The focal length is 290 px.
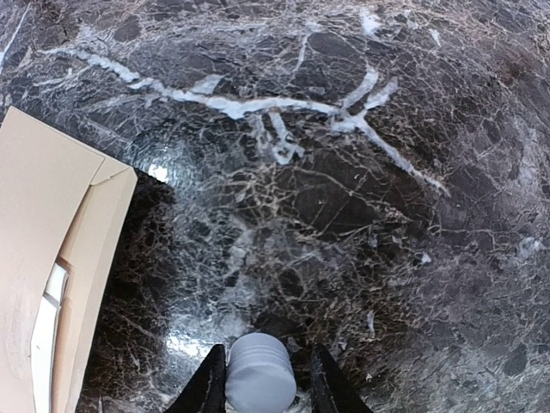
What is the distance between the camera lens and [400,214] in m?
0.101

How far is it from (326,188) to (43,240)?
0.435 ft

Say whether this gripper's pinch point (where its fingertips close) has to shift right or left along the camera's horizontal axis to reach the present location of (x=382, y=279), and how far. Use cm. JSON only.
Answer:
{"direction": "right", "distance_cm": 4.2}

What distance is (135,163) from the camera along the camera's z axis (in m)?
0.114

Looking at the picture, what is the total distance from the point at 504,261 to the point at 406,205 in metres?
0.053

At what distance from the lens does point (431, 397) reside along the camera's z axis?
95mm

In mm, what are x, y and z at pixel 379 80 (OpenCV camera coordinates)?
(44, -50, 103)

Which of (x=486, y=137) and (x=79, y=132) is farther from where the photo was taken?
(x=79, y=132)

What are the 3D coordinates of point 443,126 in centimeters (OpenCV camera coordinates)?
(7.0, -3.2, 10.0)

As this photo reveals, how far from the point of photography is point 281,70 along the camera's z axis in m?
0.108

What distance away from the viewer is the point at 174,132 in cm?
11.2

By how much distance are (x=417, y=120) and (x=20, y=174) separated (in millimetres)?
194

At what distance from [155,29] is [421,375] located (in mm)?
193

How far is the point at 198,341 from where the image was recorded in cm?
10.7

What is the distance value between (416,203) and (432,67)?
5.9 centimetres

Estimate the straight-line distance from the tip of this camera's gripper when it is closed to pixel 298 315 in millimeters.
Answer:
19

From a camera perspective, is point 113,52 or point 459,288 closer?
point 459,288

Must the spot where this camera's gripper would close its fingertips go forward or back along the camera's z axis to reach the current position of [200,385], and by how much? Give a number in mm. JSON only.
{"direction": "back", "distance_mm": 26}

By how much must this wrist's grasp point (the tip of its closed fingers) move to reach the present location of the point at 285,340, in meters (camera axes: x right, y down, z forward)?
(0.007, -0.002, 0.010)

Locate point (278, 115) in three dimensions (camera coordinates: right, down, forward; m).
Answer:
(0.004, -0.034, 0.107)

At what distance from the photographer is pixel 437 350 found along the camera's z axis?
96 millimetres

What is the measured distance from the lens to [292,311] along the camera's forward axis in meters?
0.104

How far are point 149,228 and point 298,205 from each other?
59 millimetres

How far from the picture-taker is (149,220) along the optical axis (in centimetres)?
11.2

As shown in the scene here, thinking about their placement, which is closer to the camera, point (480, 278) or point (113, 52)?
point (480, 278)
